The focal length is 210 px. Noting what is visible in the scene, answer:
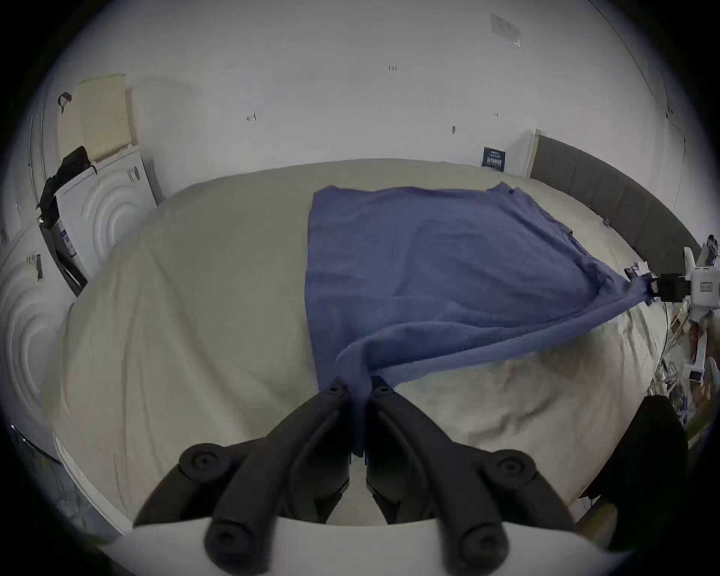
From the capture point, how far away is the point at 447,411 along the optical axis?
0.148 m

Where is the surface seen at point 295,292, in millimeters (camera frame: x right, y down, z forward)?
(-74, 4, 235)

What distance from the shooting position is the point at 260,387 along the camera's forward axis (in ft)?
0.517

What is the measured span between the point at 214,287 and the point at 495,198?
590mm

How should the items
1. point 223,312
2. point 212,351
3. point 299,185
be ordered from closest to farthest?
point 212,351 → point 223,312 → point 299,185

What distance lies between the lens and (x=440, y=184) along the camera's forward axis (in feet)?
1.803

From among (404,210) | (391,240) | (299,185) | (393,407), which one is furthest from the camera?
(299,185)

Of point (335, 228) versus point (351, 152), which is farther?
point (351, 152)

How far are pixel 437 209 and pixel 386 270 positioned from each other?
0.203m

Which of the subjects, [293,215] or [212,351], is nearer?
[212,351]

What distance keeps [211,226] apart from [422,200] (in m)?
0.453

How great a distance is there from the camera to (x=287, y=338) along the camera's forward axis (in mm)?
193

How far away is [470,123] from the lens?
79.5 cm

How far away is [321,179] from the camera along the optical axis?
1.916 feet

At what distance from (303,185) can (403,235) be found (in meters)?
0.383

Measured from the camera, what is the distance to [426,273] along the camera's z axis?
254 millimetres

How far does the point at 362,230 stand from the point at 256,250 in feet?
0.547

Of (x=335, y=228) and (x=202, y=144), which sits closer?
(x=335, y=228)

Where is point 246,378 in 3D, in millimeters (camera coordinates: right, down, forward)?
(-102, 80, 163)

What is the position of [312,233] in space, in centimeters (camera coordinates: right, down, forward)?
(-7.4, -8.5, 31.6)

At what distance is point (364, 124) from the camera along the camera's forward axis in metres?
0.781

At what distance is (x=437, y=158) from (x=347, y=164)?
51.7 cm

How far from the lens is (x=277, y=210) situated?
16.07 inches
